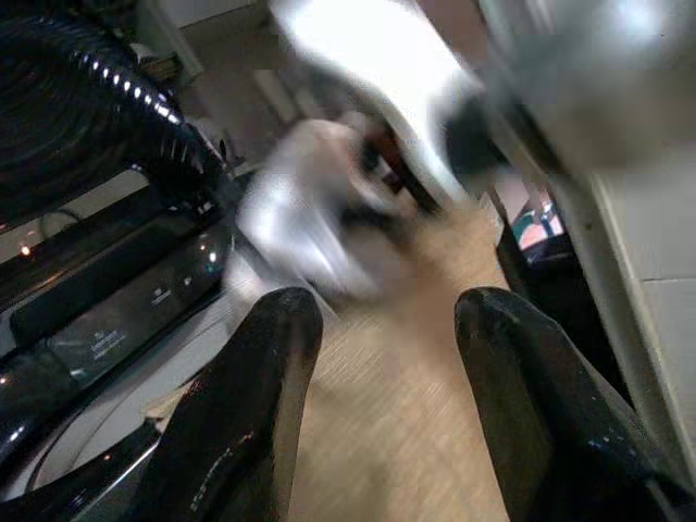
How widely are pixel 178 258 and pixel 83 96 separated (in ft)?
0.766

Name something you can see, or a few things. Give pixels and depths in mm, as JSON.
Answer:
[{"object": "cardboard", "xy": [392, 401], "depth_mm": 276}]

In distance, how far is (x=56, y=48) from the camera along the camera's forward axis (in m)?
0.530

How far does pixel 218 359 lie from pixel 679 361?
0.613m

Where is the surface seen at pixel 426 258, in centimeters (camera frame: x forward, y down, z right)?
(32.0, -0.4, 5.5)

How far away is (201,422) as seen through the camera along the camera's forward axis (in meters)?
0.061

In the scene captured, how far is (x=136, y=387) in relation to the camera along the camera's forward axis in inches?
24.80

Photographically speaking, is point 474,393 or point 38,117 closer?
point 474,393

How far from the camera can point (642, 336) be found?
0.514 meters

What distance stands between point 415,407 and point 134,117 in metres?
0.506

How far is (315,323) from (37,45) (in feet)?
2.029

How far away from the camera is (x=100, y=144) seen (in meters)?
0.536

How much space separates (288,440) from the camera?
0.077 metres

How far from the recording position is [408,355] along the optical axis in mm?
289

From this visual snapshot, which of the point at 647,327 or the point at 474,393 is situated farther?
the point at 647,327

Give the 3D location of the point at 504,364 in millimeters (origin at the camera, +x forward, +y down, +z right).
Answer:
(77, 18, 26)

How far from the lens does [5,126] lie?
0.478 meters
